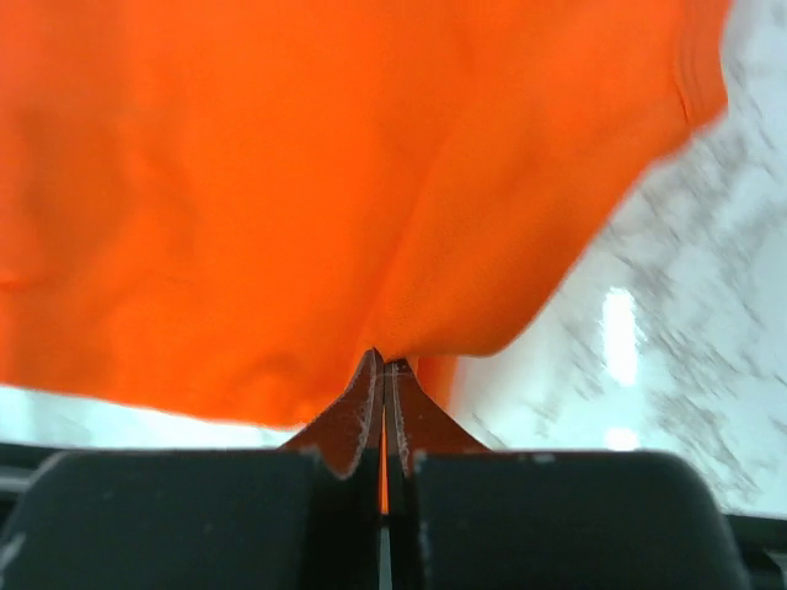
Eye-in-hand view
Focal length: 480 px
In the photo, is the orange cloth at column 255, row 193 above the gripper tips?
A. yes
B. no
A
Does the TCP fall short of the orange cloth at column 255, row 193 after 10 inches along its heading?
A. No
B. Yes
A
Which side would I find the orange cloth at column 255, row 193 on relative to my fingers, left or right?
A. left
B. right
A
